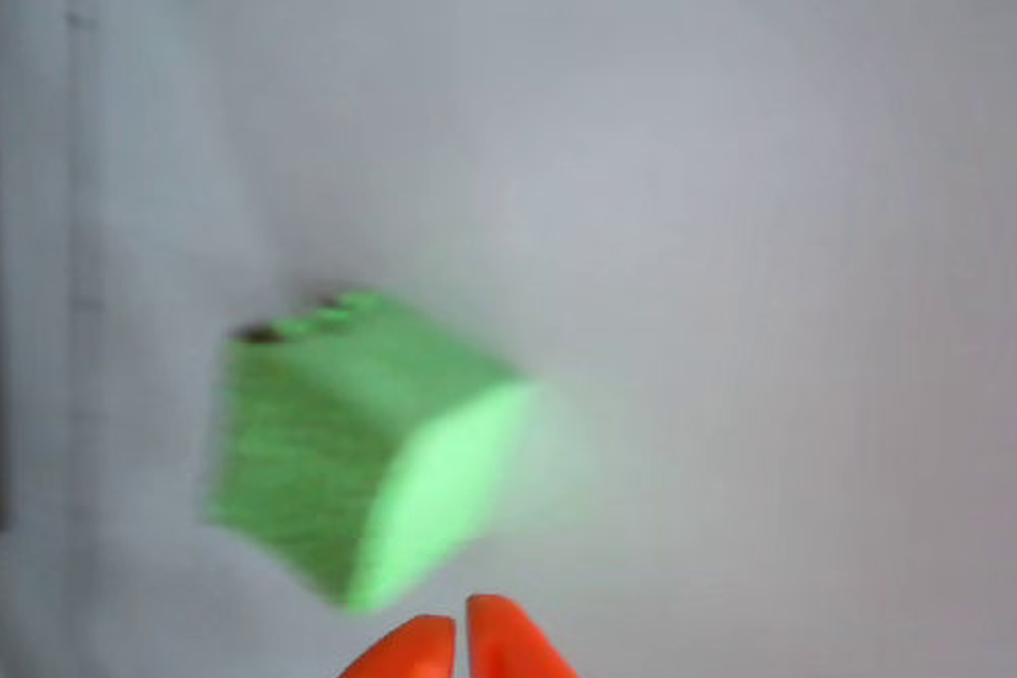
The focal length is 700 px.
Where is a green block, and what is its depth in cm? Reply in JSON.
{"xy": [372, 427], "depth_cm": 8.6}
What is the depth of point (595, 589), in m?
0.10
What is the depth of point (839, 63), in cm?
7.3
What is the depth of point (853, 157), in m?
0.07
